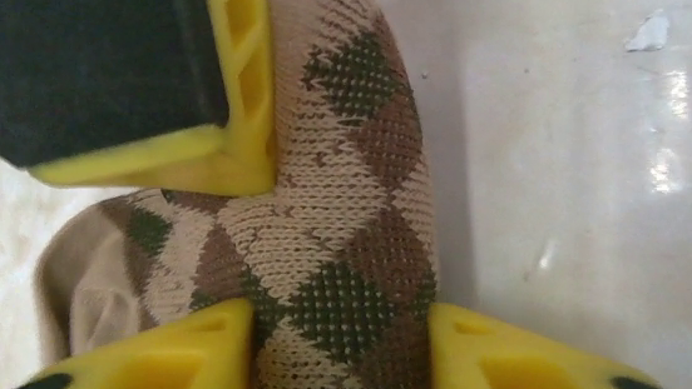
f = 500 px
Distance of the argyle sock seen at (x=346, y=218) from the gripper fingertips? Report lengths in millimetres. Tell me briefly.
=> About 25 millimetres.
